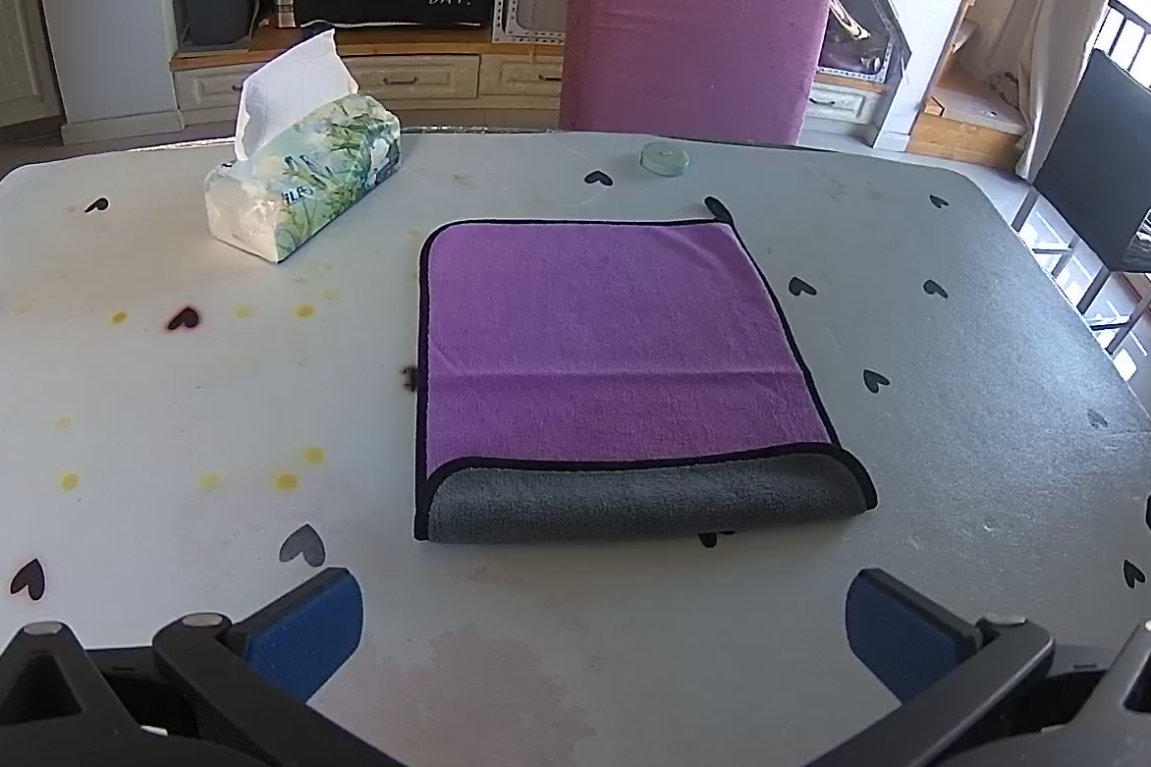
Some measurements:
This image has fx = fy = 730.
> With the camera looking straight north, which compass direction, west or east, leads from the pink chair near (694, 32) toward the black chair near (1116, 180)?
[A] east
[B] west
[A] east
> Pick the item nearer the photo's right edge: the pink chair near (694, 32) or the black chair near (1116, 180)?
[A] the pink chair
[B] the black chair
[B] the black chair
